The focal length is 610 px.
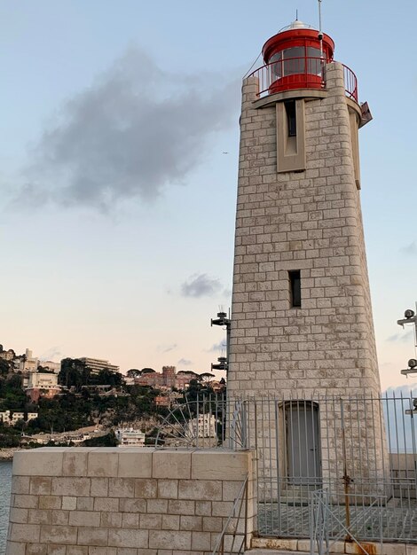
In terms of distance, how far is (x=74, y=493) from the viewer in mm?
8547

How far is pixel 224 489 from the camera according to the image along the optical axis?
793 cm

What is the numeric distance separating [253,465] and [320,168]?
6.58 metres

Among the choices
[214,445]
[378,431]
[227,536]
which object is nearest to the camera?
[227,536]

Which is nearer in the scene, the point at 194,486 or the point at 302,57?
the point at 194,486

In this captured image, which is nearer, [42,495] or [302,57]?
[42,495]

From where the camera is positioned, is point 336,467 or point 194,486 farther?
point 336,467

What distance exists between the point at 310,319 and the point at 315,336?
0.34m

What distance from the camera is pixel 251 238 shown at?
12555 mm

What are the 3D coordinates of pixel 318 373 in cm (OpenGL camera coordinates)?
(208, -181, -1145)

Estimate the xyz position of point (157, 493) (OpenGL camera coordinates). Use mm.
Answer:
(-689, -2918, -8219)

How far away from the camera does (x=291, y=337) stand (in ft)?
38.7

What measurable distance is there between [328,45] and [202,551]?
11010 millimetres

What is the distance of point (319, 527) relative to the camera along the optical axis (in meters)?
6.77

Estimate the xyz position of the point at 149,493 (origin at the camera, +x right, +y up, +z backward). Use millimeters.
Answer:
(-801, -2932, -8258)

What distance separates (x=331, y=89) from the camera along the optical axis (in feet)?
41.9

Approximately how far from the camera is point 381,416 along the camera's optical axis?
1190cm

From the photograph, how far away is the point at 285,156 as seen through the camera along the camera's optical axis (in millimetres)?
12664

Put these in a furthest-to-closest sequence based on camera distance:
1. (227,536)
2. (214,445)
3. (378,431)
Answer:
(378,431) > (214,445) > (227,536)

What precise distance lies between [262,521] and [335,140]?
759 cm

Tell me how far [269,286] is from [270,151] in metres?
2.97

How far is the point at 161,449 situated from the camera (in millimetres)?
8508

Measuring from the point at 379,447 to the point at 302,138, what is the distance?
629 cm
